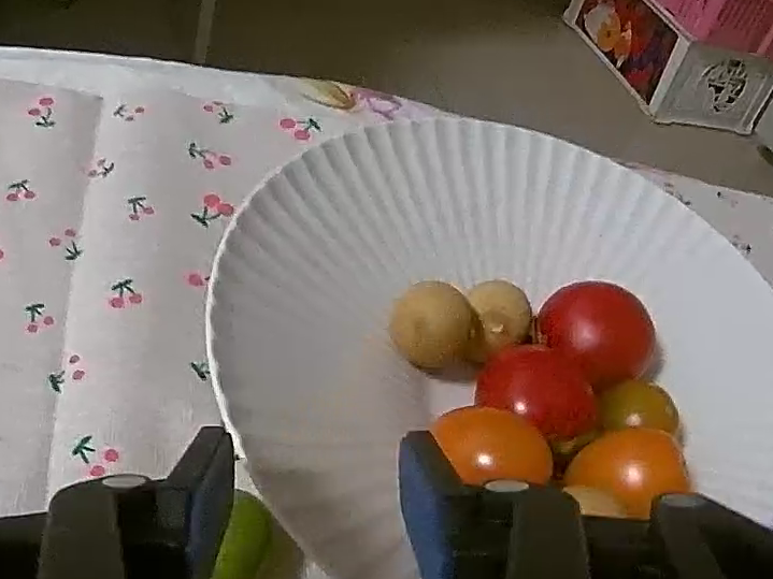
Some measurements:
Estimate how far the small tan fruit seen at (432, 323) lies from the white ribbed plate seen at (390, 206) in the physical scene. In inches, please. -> 2.1
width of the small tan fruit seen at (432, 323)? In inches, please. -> 1.1
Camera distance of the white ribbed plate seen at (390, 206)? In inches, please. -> 10.7
